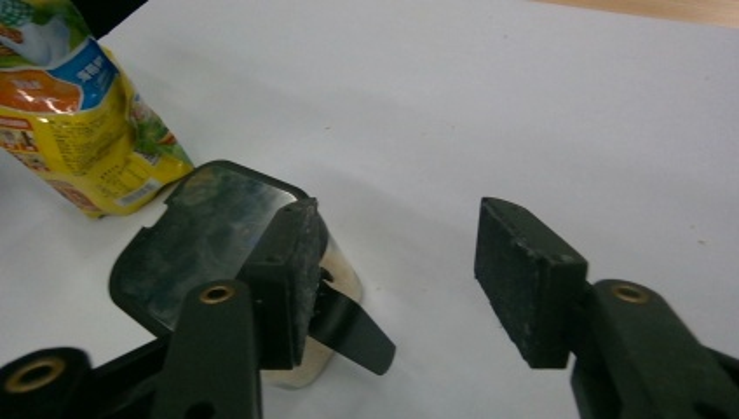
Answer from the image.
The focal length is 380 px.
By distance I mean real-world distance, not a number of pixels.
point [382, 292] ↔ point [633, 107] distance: 19.6 cm
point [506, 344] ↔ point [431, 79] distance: 20.3 cm
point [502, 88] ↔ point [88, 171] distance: 28.8 cm
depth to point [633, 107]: 23.7 cm
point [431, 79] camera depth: 29.7 cm
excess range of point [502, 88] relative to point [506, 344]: 9.0 cm
